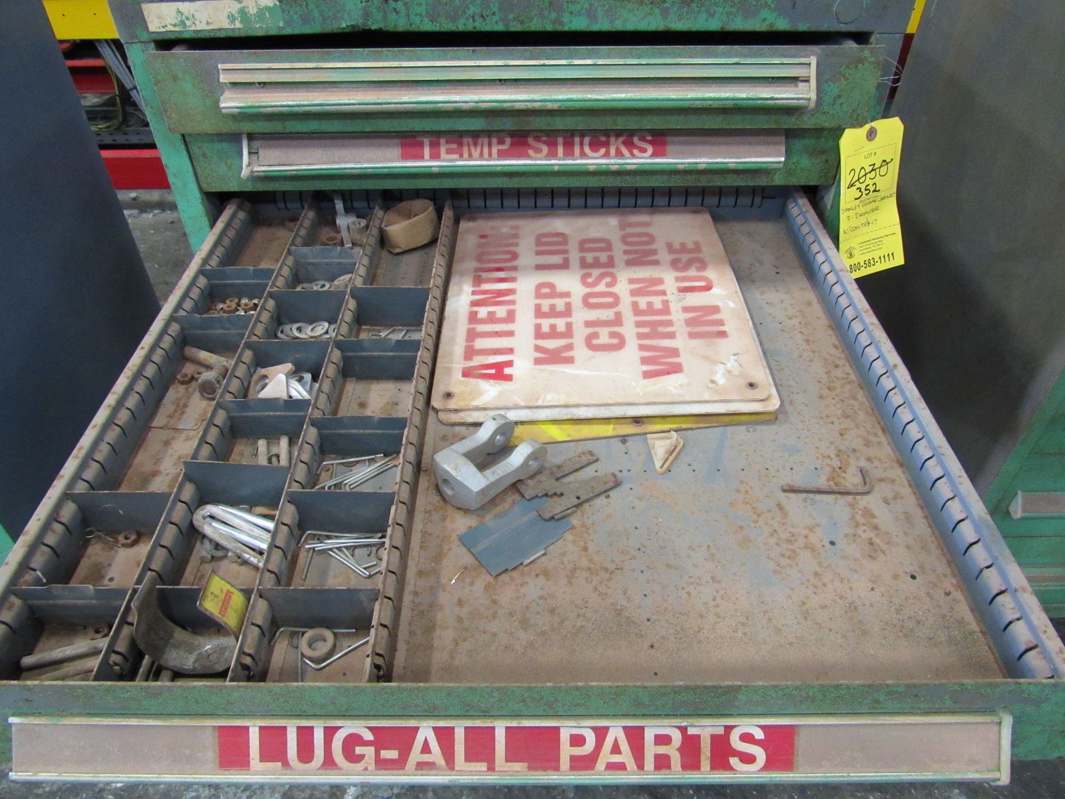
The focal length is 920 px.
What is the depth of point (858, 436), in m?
0.756
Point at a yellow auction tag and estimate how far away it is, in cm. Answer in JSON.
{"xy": [869, 197], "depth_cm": 87.9}
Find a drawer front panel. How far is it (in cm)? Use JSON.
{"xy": [515, 87], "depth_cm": 81.7}
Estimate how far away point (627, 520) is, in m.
0.705
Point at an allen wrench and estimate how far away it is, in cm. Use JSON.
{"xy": [832, 488], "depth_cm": 71.7}
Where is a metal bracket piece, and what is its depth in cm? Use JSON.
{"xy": [513, 537], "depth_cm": 69.3}
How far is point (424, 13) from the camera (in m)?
0.815
